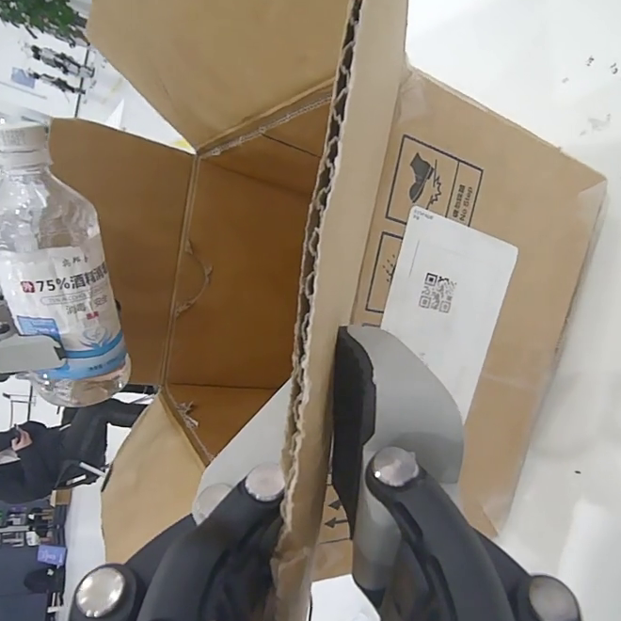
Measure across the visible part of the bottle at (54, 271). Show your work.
True span ≈ 17.7 cm
Edges: (4, 125), (98, 400)
Span in pixels = √((98 - 4)² + (400 - 125)²) = 291 px
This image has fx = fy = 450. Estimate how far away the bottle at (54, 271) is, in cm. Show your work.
Depth = focal length · true span / span in pixels = 450 · 17.7 / 291 = 27.4 cm
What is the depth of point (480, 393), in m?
0.227
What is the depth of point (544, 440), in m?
0.285
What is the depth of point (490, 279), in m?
0.202
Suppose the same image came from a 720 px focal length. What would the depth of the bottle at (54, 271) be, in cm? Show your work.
Depth = focal length · true span / span in pixels = 720 · 17.7 / 291 = 43.8 cm
